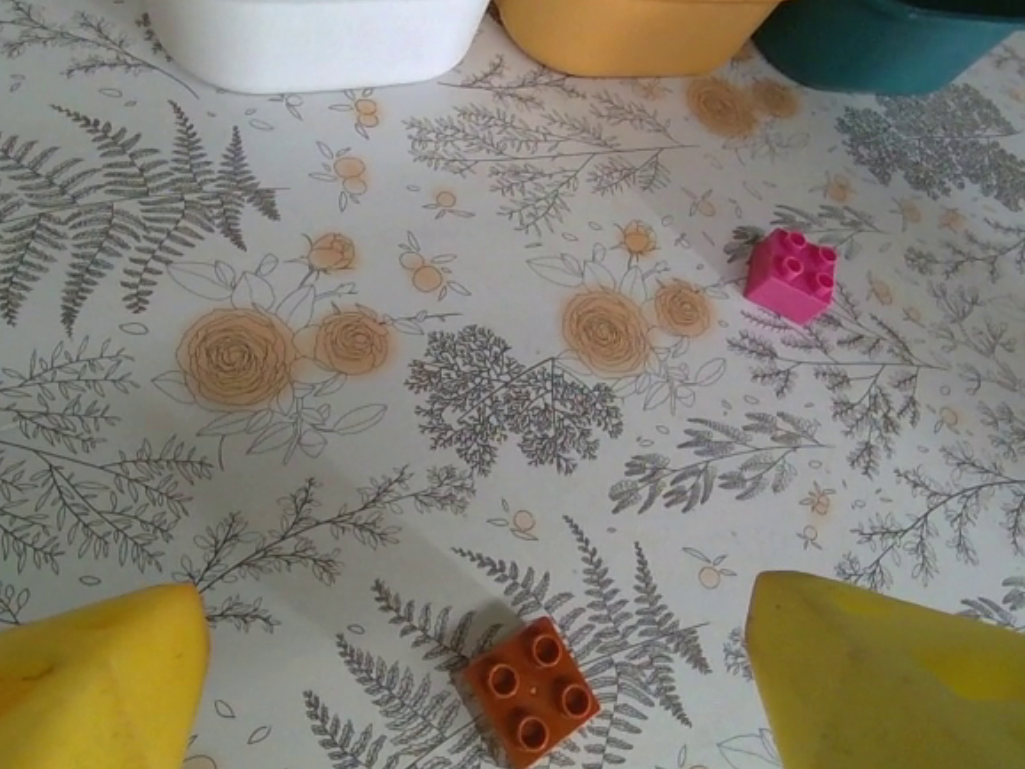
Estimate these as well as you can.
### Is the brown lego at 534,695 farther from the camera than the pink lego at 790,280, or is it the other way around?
the pink lego

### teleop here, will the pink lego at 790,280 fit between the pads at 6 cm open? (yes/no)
yes

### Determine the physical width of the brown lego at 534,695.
3 cm

